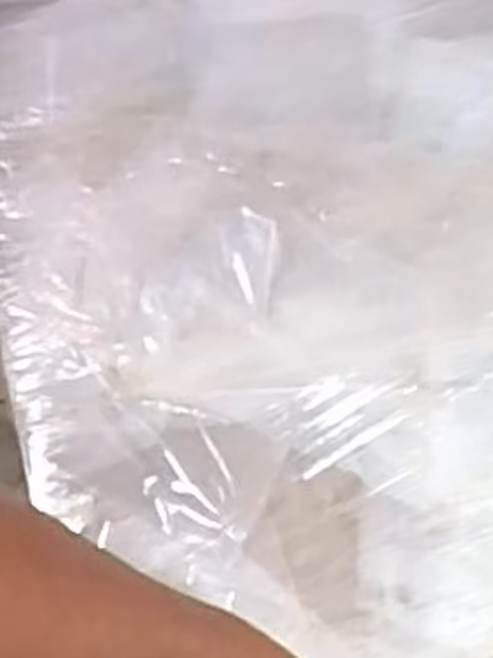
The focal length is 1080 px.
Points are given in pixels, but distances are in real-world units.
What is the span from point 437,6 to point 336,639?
425mm

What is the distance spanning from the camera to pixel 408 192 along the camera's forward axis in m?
0.675

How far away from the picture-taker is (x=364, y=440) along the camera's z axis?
0.599m

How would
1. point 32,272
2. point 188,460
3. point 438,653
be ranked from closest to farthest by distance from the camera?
point 438,653 < point 188,460 < point 32,272

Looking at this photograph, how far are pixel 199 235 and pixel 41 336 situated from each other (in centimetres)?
11.3

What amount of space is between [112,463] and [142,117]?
23.2 cm

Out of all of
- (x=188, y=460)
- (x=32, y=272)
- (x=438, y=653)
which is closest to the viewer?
(x=438, y=653)

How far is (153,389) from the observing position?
628mm

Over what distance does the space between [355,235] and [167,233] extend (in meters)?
0.115

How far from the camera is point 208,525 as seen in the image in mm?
588

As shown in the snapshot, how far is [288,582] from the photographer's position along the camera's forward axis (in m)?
0.566

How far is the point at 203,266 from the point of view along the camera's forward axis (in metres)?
0.656

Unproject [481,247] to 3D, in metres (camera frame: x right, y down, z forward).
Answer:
(0.142, -0.048, 0.651)

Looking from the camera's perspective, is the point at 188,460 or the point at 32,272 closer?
the point at 188,460

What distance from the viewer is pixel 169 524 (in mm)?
595

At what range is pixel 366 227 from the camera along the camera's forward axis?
0.662 metres

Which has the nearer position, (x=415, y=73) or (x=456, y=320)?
(x=456, y=320)

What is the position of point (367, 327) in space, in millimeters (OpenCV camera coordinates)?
(71, -1, 629)

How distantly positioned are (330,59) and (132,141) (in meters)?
0.139

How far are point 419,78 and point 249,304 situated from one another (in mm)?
194

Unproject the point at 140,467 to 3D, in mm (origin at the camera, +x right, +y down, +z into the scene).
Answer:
(-60, 79, 610)

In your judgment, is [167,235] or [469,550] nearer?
[469,550]

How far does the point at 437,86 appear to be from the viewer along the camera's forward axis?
2.319 ft
